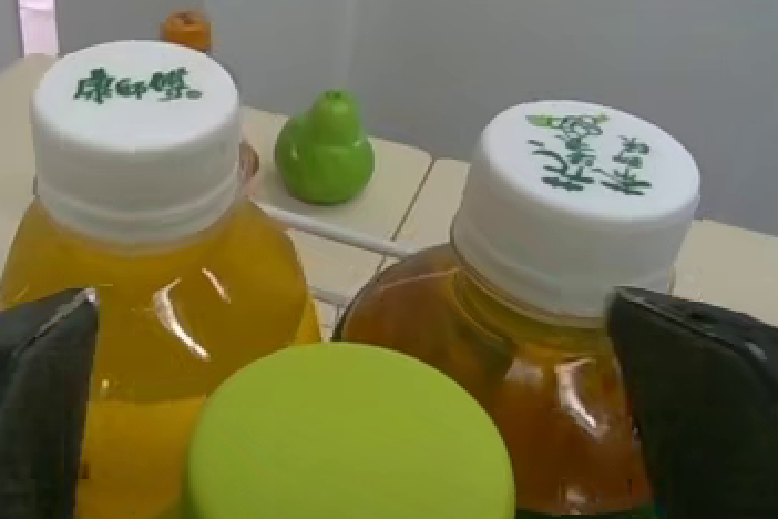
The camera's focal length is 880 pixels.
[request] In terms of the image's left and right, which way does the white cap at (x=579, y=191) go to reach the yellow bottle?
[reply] Left
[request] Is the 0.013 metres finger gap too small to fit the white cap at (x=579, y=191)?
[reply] Yes
